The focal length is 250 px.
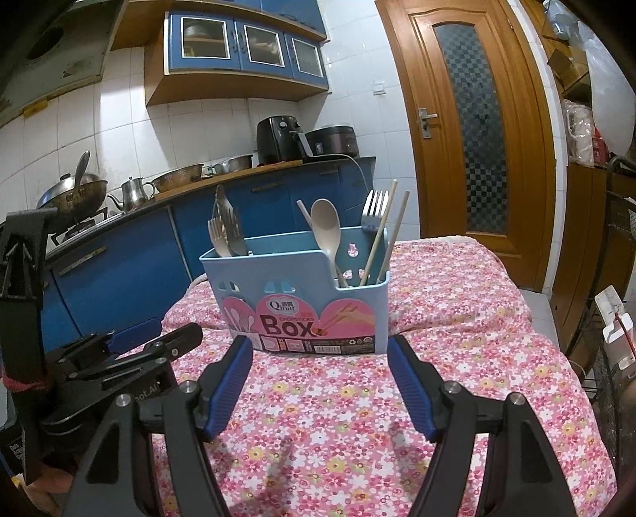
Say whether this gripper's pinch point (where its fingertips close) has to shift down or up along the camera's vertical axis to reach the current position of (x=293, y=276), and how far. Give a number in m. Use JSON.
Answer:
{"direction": "up", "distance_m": 0.037}

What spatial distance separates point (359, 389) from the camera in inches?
7.50

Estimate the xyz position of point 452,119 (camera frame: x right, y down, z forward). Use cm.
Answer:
(72.3, -84.6, 96.3)

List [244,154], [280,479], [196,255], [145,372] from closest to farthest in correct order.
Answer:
[145,372] < [280,479] < [196,255] < [244,154]

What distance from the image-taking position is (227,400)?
7.6cm

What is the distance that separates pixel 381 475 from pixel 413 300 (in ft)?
0.71

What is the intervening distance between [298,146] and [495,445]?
4.262 feet

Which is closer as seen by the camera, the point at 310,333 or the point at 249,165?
the point at 310,333

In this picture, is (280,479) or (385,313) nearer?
(280,479)

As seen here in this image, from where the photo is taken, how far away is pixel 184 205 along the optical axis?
0.60 m

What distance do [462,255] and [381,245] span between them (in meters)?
0.24

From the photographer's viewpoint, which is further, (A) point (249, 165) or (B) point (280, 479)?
(A) point (249, 165)

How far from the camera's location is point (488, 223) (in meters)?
1.13

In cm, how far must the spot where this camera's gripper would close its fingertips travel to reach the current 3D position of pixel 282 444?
9.7

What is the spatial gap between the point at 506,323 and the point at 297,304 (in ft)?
0.81

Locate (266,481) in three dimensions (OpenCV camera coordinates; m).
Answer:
(-0.036, 0.142, 0.122)

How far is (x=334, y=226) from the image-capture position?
23.9cm

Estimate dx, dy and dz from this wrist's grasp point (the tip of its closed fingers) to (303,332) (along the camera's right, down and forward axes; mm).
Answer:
(-15, 17, 103)

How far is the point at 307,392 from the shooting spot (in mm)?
198

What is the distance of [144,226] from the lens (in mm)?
512

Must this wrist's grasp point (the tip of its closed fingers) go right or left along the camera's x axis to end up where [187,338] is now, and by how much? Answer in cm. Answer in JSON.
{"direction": "left", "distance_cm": 9.6}

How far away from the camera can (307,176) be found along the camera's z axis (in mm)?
978

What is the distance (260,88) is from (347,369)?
1.48 meters

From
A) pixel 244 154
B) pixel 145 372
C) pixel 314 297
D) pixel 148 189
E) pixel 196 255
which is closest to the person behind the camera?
pixel 145 372

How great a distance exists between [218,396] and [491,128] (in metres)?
1.49

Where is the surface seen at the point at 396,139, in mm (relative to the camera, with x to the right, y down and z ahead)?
(468, -829, 1253)

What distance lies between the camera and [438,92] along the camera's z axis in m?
0.92
